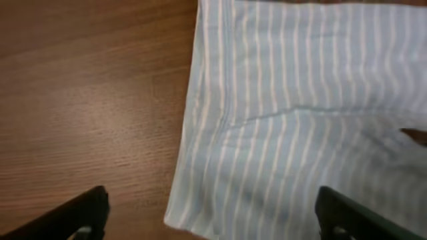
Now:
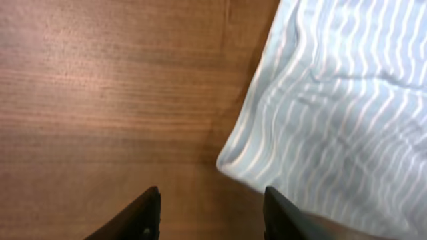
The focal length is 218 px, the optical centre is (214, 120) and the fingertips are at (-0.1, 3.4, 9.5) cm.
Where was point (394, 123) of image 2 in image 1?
[328, 148]
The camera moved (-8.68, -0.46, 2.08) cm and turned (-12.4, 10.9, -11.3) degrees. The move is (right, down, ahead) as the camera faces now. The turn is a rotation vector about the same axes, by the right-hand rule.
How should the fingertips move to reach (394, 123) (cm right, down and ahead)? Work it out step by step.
Match in image 1: (328, 148)
Lens distortion: small
With the camera's turn undone = (328, 148) rotated by (12.4, -10.9, 11.3) degrees = (276, 117)
Disparity in x = 276 - 394 = -118 px
Pixels from centre = 276 - 214 = 62 px
Depth = (focal length * move right - pixels from centre * move ahead) / disparity = (218 * (-8.68) - 62 * 2.08) / (-118) = (-1892.24 - 128.96) / (-118) = -2021.2 / (-118) = 17.1 cm
Right of the camera: about 14.4 cm
Down from the camera: about 0.2 cm
Offset = (right, down, depth) - fingertips = (14.4, 0.2, 17.1) - (-0.1, 3.4, 9.5) = (14.5, -3.2, 7.6) cm
If I closed now, would that point be between the fingertips? no
